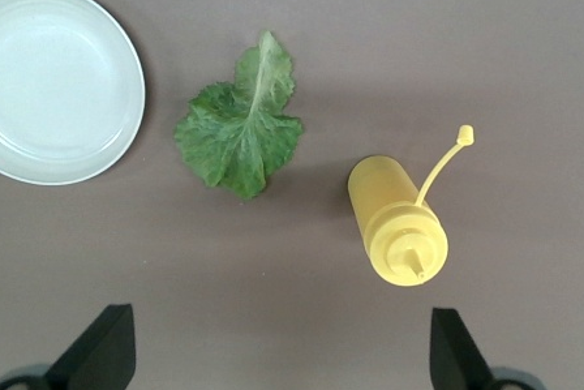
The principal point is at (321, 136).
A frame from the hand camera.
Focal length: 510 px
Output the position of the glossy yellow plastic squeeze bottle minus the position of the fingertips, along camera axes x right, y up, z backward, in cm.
(7.5, -2.0, -21.7)
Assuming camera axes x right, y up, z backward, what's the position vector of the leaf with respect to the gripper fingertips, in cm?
(-7.6, 5.9, -34.8)
